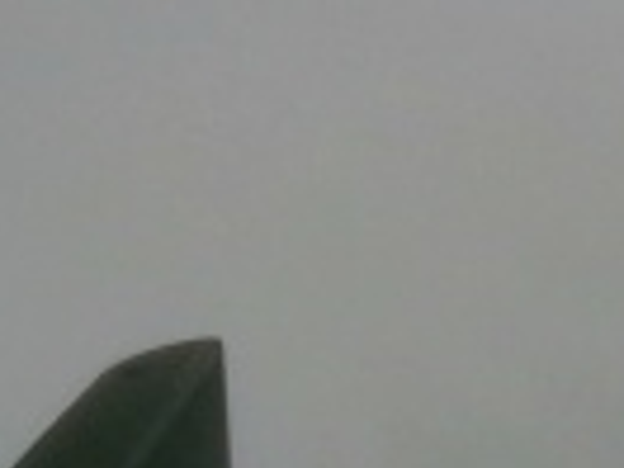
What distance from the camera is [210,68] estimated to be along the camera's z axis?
0.965 ft

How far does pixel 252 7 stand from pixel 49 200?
0.085 meters

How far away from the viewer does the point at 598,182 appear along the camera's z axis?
24.7cm

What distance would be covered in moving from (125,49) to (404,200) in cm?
10.0

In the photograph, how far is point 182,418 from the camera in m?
0.089

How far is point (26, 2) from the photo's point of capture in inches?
12.82

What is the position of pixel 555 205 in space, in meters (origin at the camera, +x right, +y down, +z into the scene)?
(0.059, -0.007, 0.244)

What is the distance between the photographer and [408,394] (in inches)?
8.50

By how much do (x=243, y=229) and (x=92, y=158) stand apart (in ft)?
0.162

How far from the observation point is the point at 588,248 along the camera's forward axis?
23.4cm

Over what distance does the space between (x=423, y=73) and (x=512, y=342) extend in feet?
0.297

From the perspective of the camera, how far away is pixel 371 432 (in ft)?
0.694

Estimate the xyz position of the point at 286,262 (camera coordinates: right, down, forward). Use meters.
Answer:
(-0.005, 0.007, 0.245)

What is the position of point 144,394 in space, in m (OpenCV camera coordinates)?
(-0.014, 0.014, 0.091)

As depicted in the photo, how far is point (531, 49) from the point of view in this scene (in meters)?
0.281

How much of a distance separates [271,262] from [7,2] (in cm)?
13.6

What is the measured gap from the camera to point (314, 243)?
248mm
